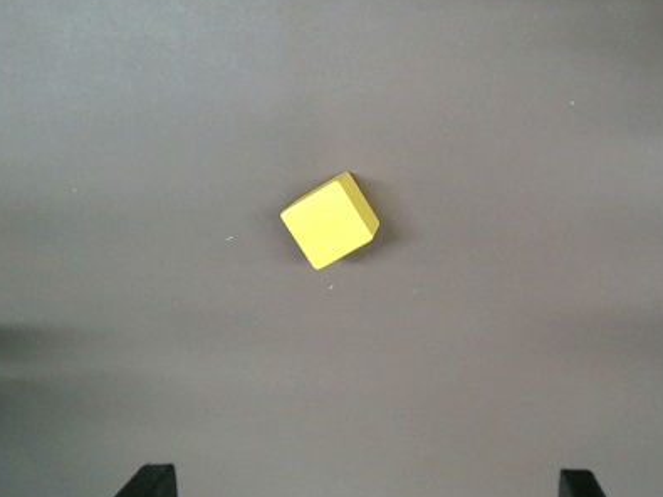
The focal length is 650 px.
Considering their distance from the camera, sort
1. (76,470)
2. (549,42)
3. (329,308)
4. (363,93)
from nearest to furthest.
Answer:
(549,42)
(363,93)
(329,308)
(76,470)

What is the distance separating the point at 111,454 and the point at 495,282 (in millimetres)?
373

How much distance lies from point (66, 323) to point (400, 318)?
0.932 feet

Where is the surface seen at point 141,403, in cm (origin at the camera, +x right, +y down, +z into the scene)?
(-16.1, 13.4, 58.4)

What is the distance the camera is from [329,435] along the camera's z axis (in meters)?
0.556

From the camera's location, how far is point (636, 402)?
49.3cm

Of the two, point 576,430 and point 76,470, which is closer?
point 576,430

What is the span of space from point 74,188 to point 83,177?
1.3 cm

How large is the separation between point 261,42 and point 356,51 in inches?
2.80

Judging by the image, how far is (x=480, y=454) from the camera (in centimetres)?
53.2

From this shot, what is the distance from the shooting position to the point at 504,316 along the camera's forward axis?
499 millimetres

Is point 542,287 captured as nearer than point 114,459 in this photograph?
Yes

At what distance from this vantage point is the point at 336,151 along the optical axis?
49.6 cm

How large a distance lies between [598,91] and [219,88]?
28.0cm

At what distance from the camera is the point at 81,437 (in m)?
0.606

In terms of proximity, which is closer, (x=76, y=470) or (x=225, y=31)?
(x=225, y=31)

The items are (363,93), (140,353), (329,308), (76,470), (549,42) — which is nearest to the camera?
(549,42)

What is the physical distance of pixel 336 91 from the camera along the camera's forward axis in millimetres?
484

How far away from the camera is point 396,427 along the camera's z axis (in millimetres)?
541

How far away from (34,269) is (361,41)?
33.0cm

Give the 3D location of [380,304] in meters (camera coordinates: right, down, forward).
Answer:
(0.040, 0.045, 0.518)

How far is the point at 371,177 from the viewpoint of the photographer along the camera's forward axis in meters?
0.494

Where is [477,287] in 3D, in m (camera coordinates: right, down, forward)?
(0.114, 0.031, 0.498)
